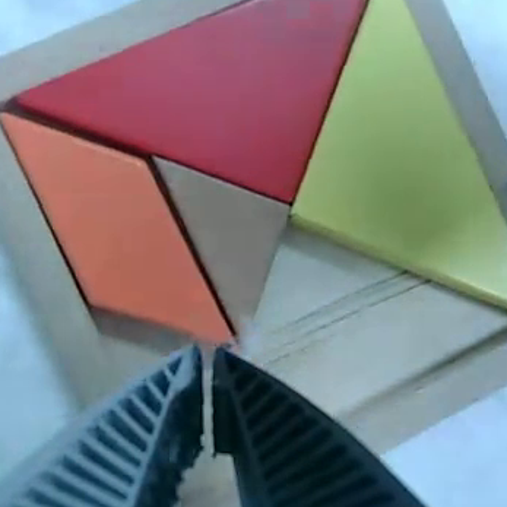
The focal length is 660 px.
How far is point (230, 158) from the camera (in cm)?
15.6
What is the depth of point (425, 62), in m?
0.163
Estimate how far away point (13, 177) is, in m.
0.152
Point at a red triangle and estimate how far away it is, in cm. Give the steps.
Position in the image: (225, 95)
Endpoints: (197, 21), (266, 195)
Size in pixels = √((266 − 197)² + (195 − 21)²) = 187 px
Physical size ≈ 4.5 cm
Distance from the camera = focal length × physical size ÷ size in pixels = 660 × 4.5 ÷ 187 = 15.9 cm
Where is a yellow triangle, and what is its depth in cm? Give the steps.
Position in the image: (396, 187)
Endpoints: (294, 220), (468, 140)
Size in pixels = √((468 − 294)² + (220 − 140)²) = 192 px
Physical size ≈ 4.8 cm
Distance from the camera = focal length × physical size ÷ size in pixels = 660 × 4.8 ÷ 192 = 16.5 cm
